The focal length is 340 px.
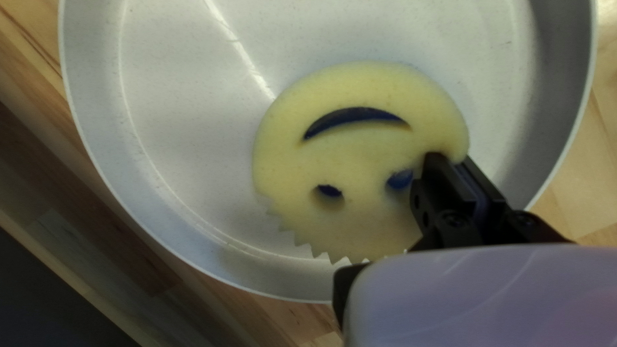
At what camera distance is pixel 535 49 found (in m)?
0.17

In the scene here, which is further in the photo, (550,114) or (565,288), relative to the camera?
(550,114)

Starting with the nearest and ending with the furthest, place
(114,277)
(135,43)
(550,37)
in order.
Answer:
(550,37) < (135,43) < (114,277)

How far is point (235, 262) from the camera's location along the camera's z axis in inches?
8.89

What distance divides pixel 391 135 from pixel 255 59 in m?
0.08

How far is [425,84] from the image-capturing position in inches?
5.45

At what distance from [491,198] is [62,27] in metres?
0.20

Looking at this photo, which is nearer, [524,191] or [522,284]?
[522,284]

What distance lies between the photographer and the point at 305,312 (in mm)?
259

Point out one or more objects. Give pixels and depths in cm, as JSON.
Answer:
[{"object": "white plate", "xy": [193, 115], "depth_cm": 19.5}]

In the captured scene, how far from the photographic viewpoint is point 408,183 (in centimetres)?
16.1

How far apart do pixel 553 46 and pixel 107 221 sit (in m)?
0.28

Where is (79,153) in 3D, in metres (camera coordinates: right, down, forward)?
(-0.143, -0.019, 0.215)

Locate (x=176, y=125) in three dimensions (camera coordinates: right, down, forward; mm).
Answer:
(-75, -33, 199)

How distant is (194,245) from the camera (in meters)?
0.22

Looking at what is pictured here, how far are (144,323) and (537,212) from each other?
29.8 cm

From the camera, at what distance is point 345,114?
0.506 ft

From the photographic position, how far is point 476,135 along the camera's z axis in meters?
0.19
